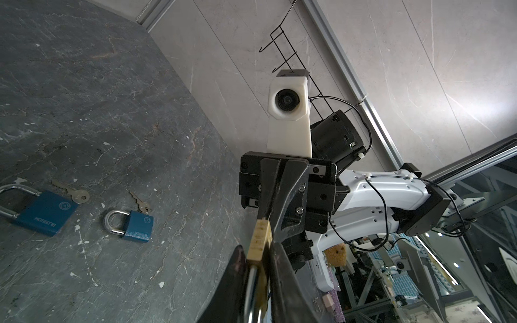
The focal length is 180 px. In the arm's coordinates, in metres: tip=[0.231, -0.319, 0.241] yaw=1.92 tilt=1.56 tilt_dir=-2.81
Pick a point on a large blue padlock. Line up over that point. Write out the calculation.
Large blue padlock: pixel (44, 214)
Where the gripper would land: below the picture
Gap right in the picture ≈ -0.102 m
Gap up in the picture ≈ 0.084 m
Picture right, in the arm's axes = (cos(yaw), sin(yaw)) = (cos(1.92), sin(1.92)) = (-0.342, 0.940)
Picture up, in the arm's axes = (-sin(yaw), cos(yaw)) = (-0.940, -0.342)
Move = gap right * picture right + gap up * picture up = -0.102 * (-0.342, 0.940) + 0.084 * (-0.940, -0.342) = (-0.044, -0.125) m
Target = tip + move = (0.231, -0.319) + (-0.044, -0.125) = (0.187, -0.444) m
Length of the move = sqrt((-0.044)^2 + (-0.125)^2) = 0.133 m
Lined up before the move (within 0.02 m)? 0.133 >= 0.02, so no
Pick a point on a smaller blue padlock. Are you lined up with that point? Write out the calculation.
Smaller blue padlock: pixel (136, 225)
Where the gripper would land: below the picture
Gap right in the picture ≈ -0.019 m
Gap up in the picture ≈ 0.129 m
Picture right, in the arm's axes = (cos(yaw), sin(yaw)) = (cos(1.92), sin(1.92)) = (-0.342, 0.940)
Picture up, in the arm's axes = (-sin(yaw), cos(yaw)) = (-0.940, -0.342)
Move = gap right * picture right + gap up * picture up = -0.019 * (-0.342, 0.940) + 0.129 * (-0.940, -0.342) = (-0.115, -0.062) m
Target = tip + move = (0.231, -0.319) + (-0.115, -0.062) = (0.116, -0.381) m
Length of the move = sqrt((-0.115)^2 + (-0.062)^2) = 0.131 m
Lined up (within 0.02 m)? 0.131 >= 0.02, so no
